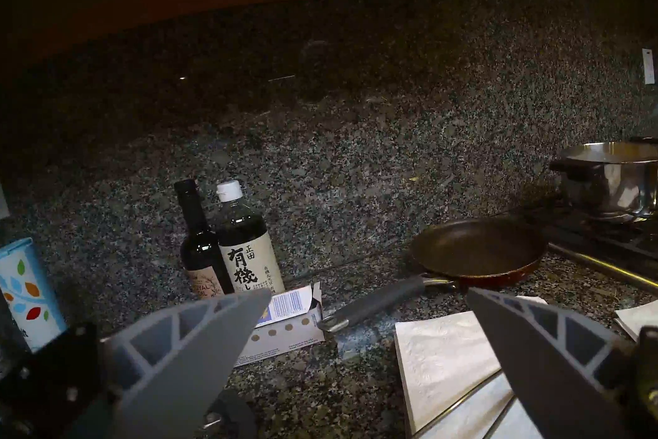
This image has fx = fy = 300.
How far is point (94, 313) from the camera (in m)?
0.432
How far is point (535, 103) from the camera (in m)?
0.646
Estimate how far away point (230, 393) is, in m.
0.268
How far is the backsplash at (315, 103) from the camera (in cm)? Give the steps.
Physical span ≈ 44.5 cm
Edge pixels: (288, 2), (356, 256)
Apparent span = √((356 - 288)² + (256 - 2)²) = 263 px
Distance = focal length × physical span / apparent span = 300 × 44.5 / 263 = 50.8 cm
